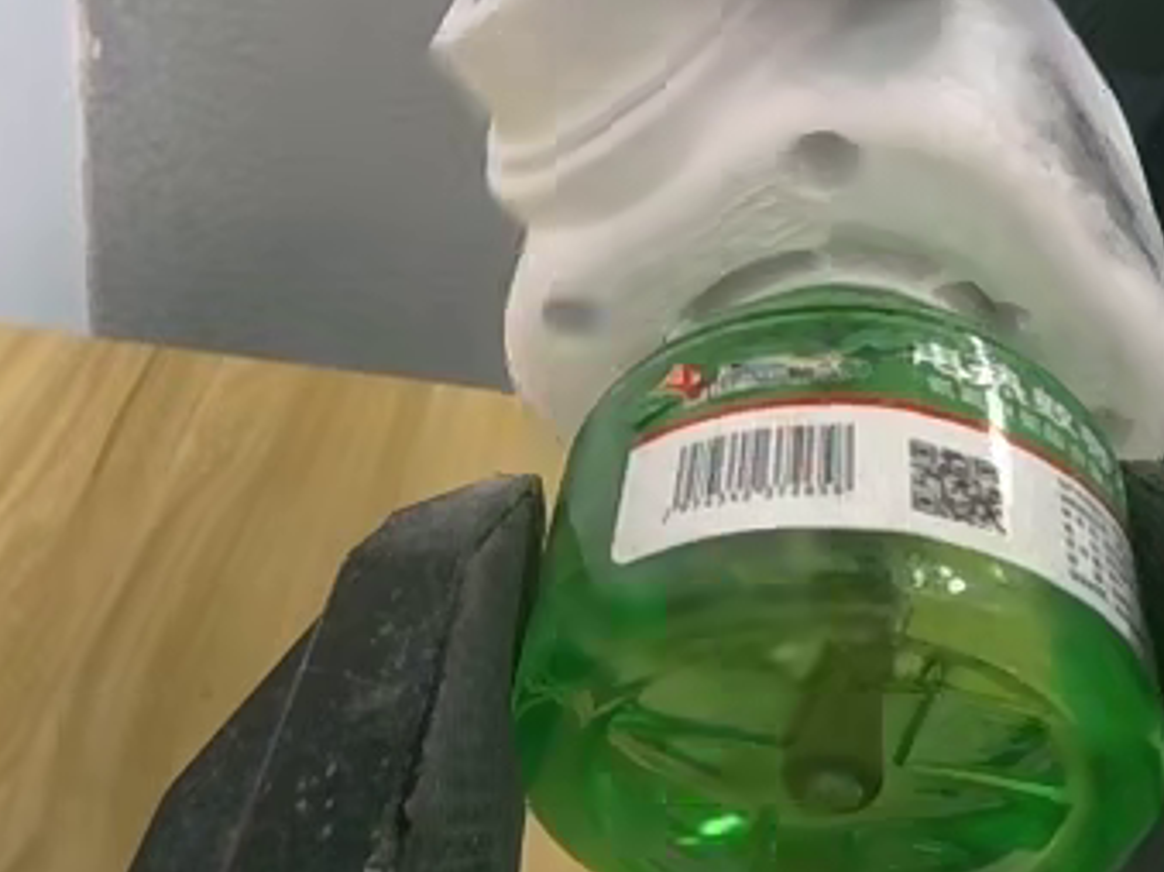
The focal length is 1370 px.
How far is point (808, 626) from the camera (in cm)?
7.6
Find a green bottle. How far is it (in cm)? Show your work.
Location: (839, 691)
Opposite edges: (533, 616), (1138, 616)
Size in the image = 1138 - 533 = 605 px
Actual size ≈ 3.7 cm
Distance = focal length * actual size / size in the image = 1370 * 3.7 / 605 = 8.4 cm
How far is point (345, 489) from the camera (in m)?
0.50
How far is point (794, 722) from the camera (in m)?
0.08
